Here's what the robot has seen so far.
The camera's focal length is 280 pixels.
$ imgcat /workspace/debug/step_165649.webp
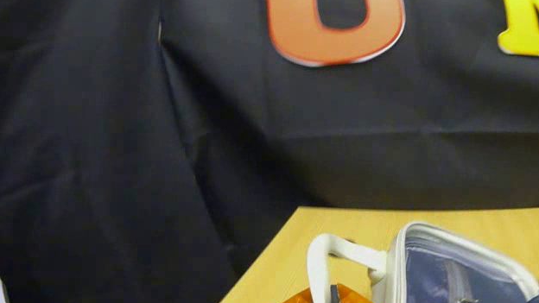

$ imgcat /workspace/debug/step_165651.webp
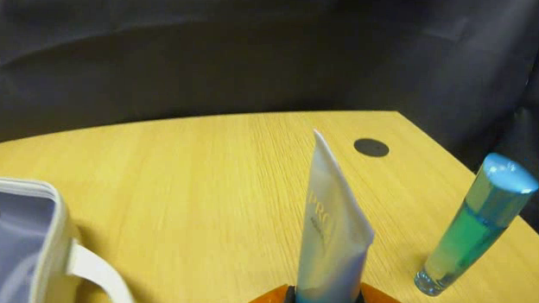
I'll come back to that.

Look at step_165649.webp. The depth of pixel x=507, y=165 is 0.363 meters.
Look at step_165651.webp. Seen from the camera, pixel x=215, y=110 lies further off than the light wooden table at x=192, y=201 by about 0.192 meters.
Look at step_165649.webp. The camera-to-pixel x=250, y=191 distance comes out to 0.634 meters.
